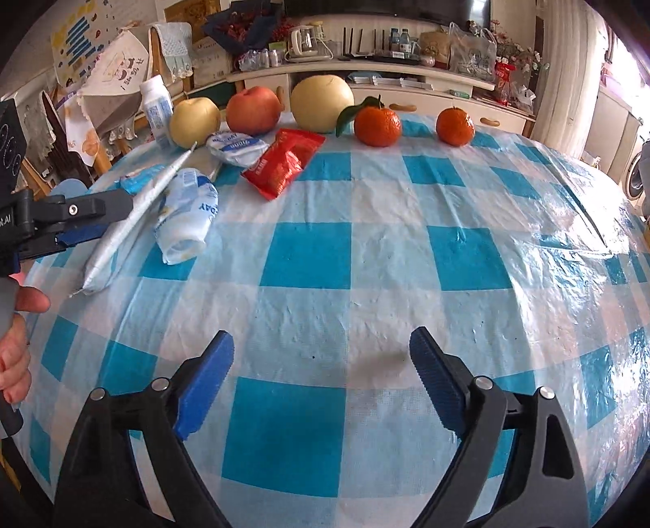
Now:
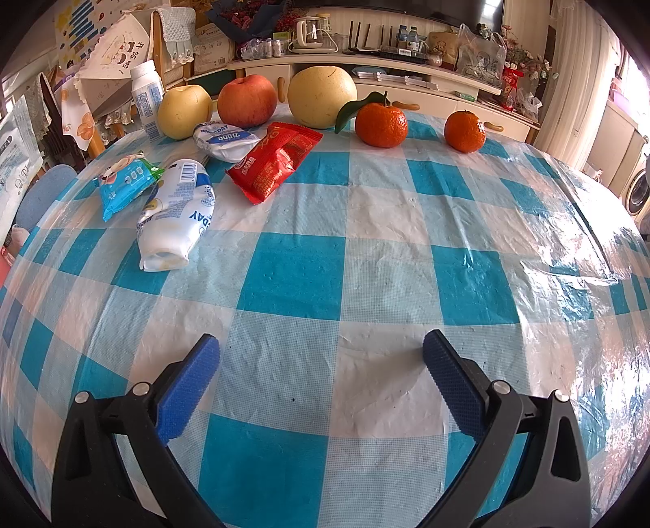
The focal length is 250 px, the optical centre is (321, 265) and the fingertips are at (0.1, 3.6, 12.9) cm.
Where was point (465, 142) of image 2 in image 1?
[455, 137]
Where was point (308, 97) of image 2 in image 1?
[310, 105]
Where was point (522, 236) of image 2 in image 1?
[511, 215]
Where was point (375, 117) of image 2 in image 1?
[371, 120]
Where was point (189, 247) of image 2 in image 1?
[203, 232]
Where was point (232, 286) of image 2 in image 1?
[255, 266]
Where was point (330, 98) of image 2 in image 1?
[330, 104]
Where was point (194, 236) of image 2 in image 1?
[206, 223]
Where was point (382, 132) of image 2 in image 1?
[378, 133]
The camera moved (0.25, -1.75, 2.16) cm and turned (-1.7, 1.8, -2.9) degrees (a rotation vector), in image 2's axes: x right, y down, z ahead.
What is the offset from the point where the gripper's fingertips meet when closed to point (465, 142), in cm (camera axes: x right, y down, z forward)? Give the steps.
In image 1: (455, 137)
Lens distortion: too large to triangulate
Estimated depth ≈ 22.2 cm
Right of the camera ≈ 16.3 cm
Down from the camera ≈ -13.8 cm
Offset = (right, down, depth) - fingertips = (16.3, -13.8, 22.2) - (0.1, 3.6, 12.9) = (16.2, -17.4, 9.3) cm
If I closed now, would that point be between the fingertips? no
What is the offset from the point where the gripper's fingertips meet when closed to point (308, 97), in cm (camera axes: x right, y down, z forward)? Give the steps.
In image 1: (310, 105)
Lens distortion: too large to triangulate
Estimated depth ≈ 22.4 cm
Right of the camera ≈ -1.3 cm
Down from the camera ≈ -18.0 cm
Offset = (right, down, depth) - fingertips = (-1.3, -18.0, 22.4) - (0.1, 3.6, 12.9) = (-1.4, -21.6, 9.5) cm
If I closed now, would that point be between the fingertips? no
